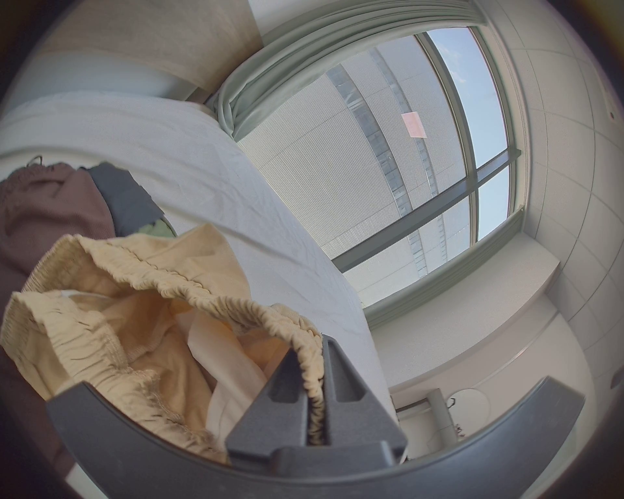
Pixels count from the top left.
In camera coordinates, the surface at [422, 174] has a depth of 119.5 centimeters.
In camera coordinates, the surface at [402, 330] has a depth of 179.9 centimeters.
In camera coordinates, the surface at [375, 293] has a depth of 180.6 centimeters.
In camera coordinates, the surface at [309, 137] has a depth of 100.8 centimeters.
In camera coordinates, the surface at [414, 194] has a depth of 128.8 centimeters.
In camera coordinates, the surface at [292, 221] has a depth of 101.2 centimeters.
From the lens, the surface at [265, 184] is about 94.0 centimeters away.
